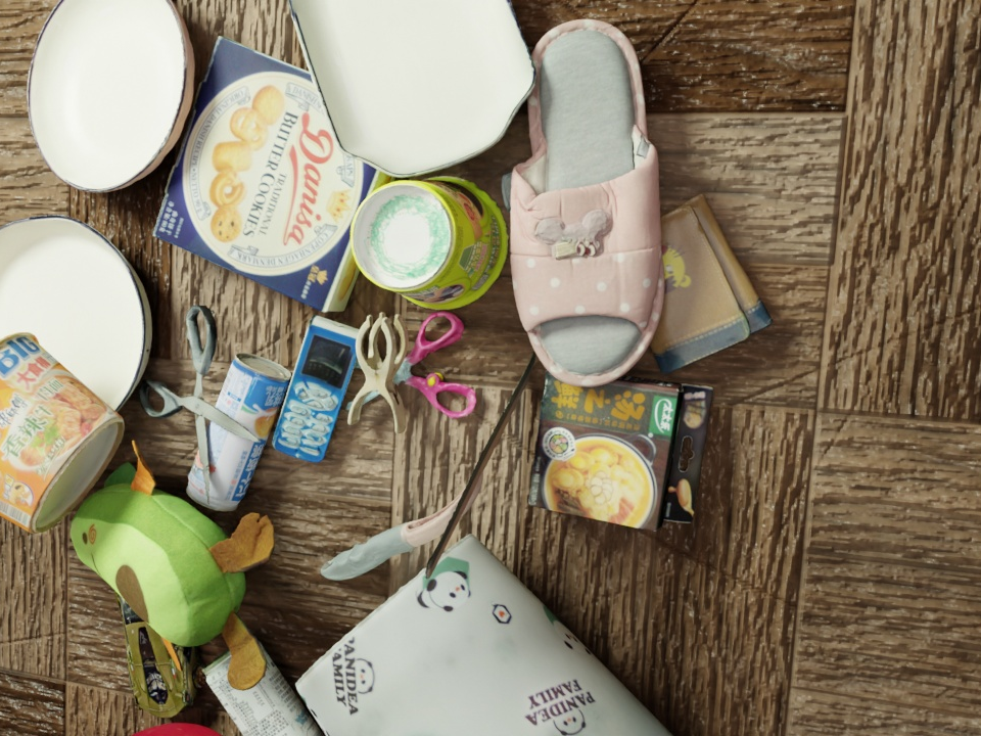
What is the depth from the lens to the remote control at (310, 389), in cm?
81.5
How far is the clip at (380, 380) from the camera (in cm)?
79.0
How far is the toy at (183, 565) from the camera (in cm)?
79.9
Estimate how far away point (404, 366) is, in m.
0.794
